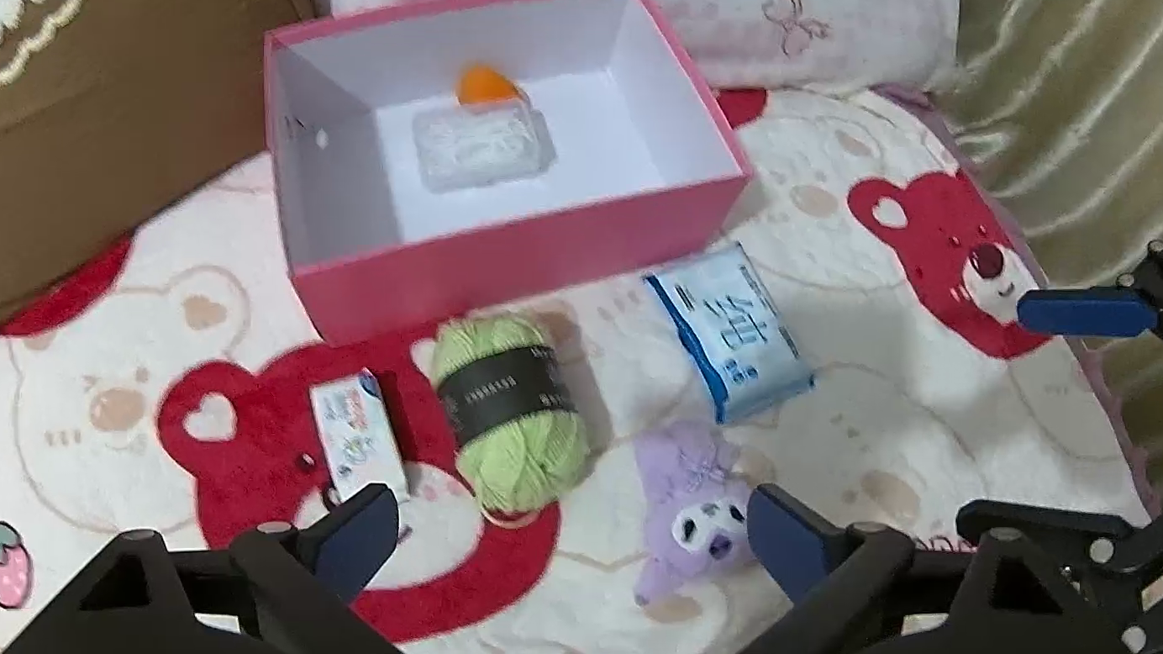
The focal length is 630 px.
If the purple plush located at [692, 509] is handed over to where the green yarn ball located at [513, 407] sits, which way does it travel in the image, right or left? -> left
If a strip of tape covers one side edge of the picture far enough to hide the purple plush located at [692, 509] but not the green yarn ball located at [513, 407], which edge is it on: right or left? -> right
